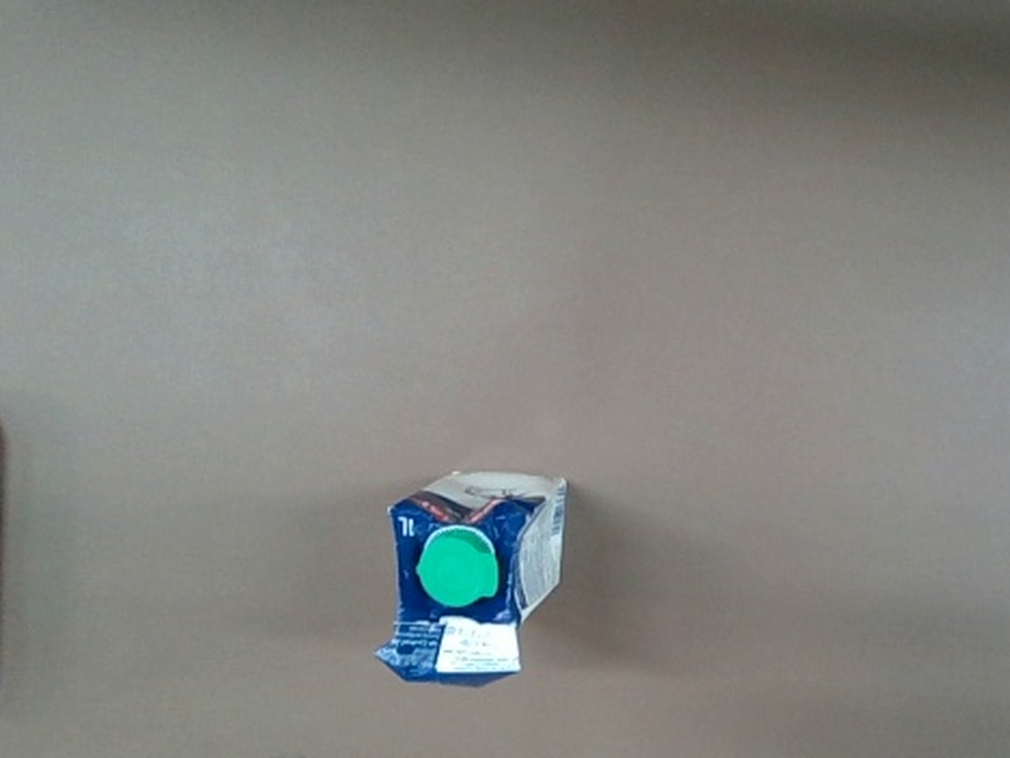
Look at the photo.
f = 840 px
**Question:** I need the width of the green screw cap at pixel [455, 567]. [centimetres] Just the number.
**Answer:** 3.3

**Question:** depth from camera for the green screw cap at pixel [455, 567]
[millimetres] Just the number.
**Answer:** 345

